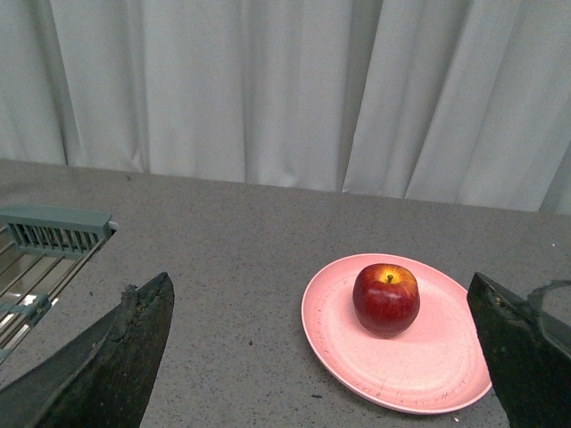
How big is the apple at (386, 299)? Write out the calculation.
True size ≈ 8.4 cm
Edges: (386, 263), (386, 336)
Apparent size = 336 - 263 = 73 px
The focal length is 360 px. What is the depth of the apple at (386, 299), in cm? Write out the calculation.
Distance = focal length × true size / apparent size = 360 × 8.4 / 73 = 41.4 cm
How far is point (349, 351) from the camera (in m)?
0.406
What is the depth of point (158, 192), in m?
0.713
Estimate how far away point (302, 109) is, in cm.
66.8
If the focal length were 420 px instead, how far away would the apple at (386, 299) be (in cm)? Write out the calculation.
Distance = focal length × true size / apparent size = 420 × 8.4 / 73 = 48.3 cm
